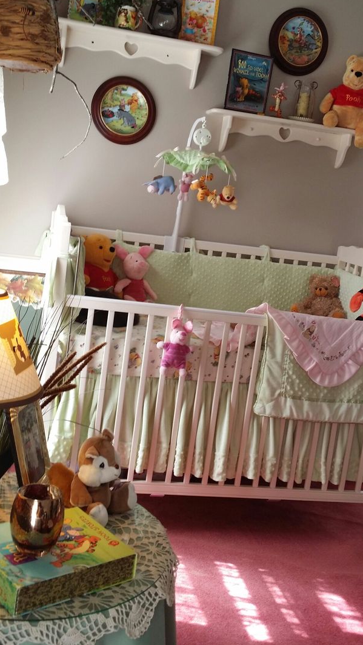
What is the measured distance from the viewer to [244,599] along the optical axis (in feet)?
6.70

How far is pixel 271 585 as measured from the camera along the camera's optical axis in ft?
7.02

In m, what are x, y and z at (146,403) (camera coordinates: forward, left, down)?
(2.33, 0.12, 0.27)

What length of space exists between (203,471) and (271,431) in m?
0.28

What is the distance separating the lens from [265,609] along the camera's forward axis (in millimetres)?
2009

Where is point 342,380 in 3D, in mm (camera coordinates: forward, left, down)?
(2329, -543, 194)

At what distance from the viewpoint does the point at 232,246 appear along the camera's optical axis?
3194 millimetres

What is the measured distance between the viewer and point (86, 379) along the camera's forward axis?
2.27 metres

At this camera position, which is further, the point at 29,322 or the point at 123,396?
the point at 29,322

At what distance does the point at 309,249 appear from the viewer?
330 centimetres

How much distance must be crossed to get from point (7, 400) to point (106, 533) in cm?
28

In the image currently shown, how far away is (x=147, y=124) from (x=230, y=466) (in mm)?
1554

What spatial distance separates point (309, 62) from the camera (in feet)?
10.2

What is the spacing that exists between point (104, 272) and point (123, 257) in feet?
0.48

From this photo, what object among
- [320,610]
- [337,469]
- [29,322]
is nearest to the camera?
[320,610]

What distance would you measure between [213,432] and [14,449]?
123 cm

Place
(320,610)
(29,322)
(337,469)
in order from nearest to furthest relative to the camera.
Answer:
(320,610) → (337,469) → (29,322)

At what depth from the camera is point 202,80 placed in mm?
3055

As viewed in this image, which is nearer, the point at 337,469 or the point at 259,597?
the point at 259,597

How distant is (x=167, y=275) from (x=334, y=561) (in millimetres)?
1356

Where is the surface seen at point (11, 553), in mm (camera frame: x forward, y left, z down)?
(1019, 248, 336)

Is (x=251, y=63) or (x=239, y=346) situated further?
(x=251, y=63)

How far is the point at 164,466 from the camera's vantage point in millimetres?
2377
